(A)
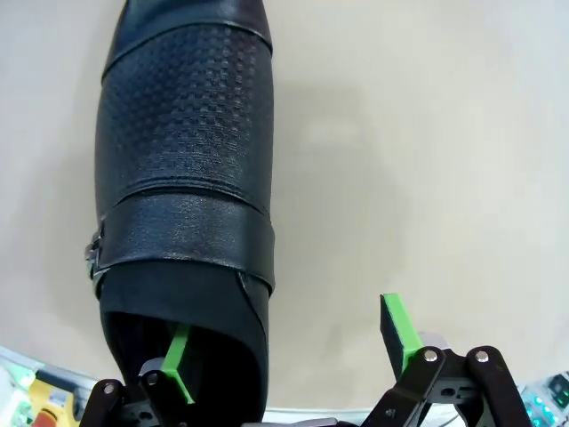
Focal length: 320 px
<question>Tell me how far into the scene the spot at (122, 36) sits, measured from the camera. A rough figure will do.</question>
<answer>approximately 12 cm</answer>
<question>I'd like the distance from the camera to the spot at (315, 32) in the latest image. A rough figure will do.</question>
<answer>approximately 16 cm</answer>
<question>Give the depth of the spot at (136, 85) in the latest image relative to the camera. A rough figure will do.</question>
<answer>approximately 12 cm</answer>
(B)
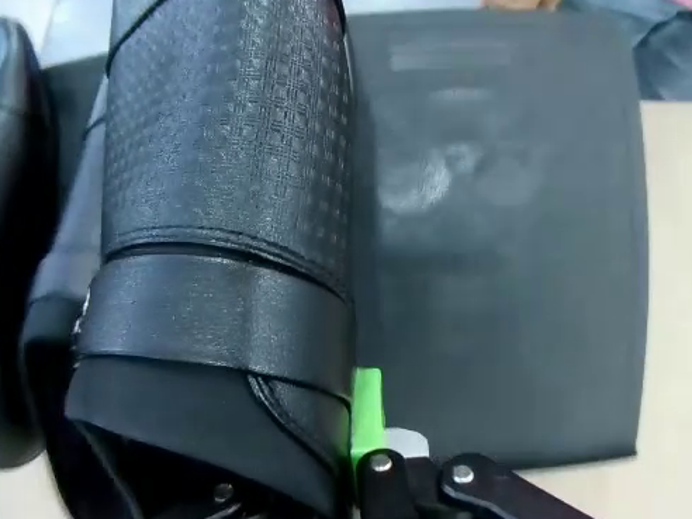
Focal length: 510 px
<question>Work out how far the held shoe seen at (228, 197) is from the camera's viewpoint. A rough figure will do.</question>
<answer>approximately 10 cm</answer>
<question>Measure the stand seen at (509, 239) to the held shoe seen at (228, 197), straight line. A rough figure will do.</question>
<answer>approximately 19 cm</answer>
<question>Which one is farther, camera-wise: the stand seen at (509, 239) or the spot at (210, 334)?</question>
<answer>the stand seen at (509, 239)</answer>
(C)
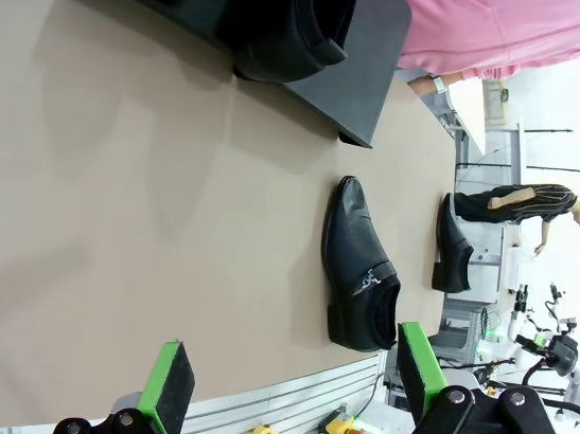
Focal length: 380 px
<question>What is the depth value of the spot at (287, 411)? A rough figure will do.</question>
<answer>approximately 74 cm</answer>
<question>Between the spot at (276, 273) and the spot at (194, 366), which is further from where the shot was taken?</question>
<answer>the spot at (276, 273)</answer>
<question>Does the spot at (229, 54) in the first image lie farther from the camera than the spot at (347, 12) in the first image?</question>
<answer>no</answer>
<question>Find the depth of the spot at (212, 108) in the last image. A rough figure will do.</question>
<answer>approximately 40 cm</answer>
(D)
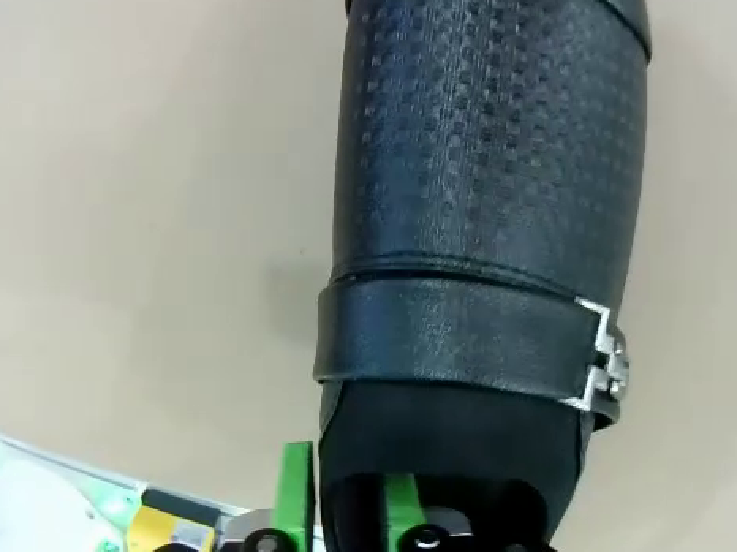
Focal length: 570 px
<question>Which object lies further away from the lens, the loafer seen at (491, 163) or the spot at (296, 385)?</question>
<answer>the spot at (296, 385)</answer>
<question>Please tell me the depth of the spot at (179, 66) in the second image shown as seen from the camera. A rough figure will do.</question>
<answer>approximately 11 cm</answer>
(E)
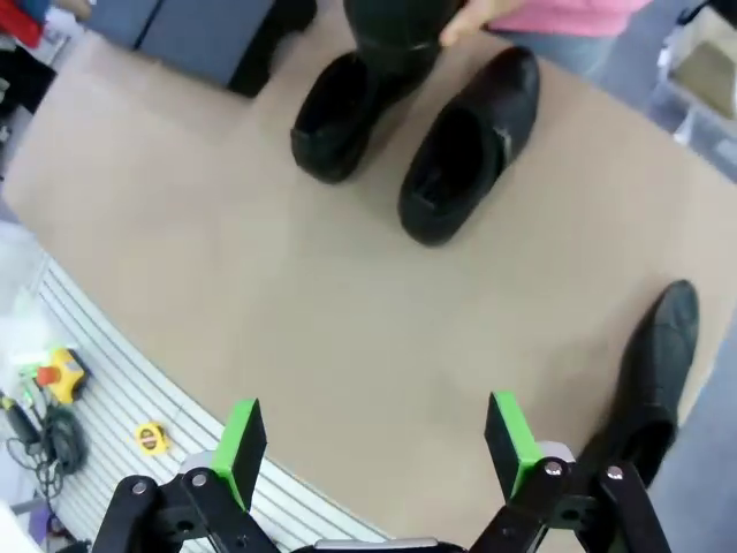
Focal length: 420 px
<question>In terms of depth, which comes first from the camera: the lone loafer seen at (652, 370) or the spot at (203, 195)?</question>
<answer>the lone loafer seen at (652, 370)</answer>
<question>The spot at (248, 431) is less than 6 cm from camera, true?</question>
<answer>no</answer>
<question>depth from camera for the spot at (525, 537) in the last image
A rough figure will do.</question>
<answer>approximately 7 cm</answer>
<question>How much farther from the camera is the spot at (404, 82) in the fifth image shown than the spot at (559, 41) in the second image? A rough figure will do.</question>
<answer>19 cm</answer>
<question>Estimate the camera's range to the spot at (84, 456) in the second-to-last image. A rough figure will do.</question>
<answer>approximately 27 cm</answer>
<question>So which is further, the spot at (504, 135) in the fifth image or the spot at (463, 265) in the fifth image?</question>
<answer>the spot at (463, 265) in the fifth image</answer>
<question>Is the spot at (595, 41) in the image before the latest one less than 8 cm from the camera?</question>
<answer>no</answer>
